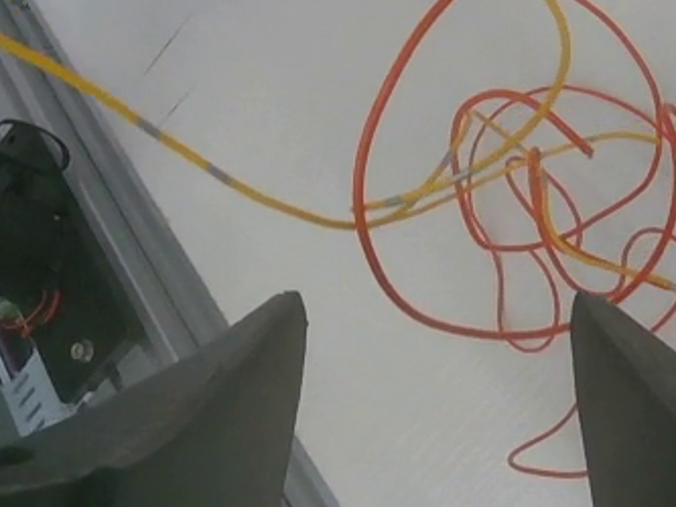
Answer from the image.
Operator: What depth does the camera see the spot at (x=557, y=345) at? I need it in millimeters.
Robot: 331 millimeters
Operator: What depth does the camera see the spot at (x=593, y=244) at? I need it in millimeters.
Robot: 328 millimeters
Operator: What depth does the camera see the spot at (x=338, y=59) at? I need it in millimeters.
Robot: 426 millimeters
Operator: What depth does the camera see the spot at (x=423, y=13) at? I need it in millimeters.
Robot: 399 millimeters
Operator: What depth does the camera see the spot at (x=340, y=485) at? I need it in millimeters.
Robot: 384 millimeters
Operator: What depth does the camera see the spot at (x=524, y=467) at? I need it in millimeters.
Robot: 331 millimeters
